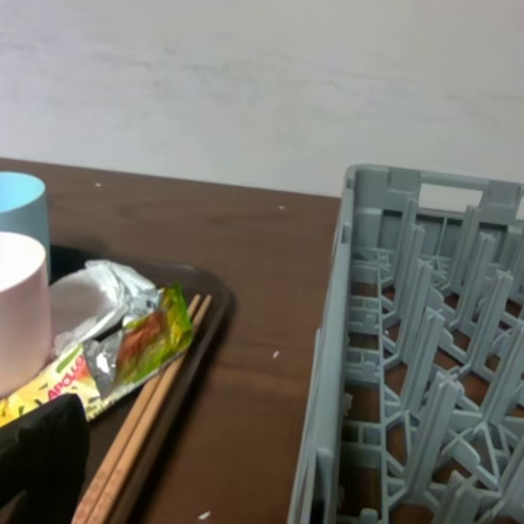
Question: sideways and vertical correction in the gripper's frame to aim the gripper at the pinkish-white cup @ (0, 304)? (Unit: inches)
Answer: 6.9 inches to the left, 2.1 inches down

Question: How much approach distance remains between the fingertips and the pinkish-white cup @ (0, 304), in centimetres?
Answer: 14.3 centimetres

